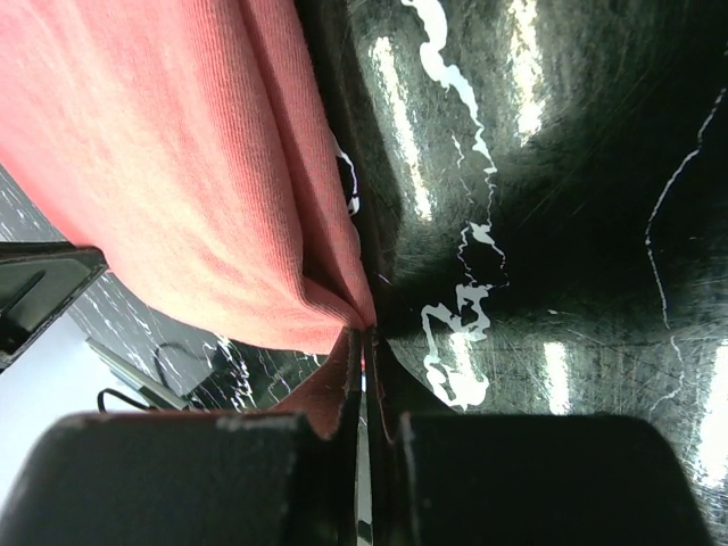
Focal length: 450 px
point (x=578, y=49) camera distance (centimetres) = 7
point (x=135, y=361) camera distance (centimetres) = 54
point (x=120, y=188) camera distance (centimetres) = 17
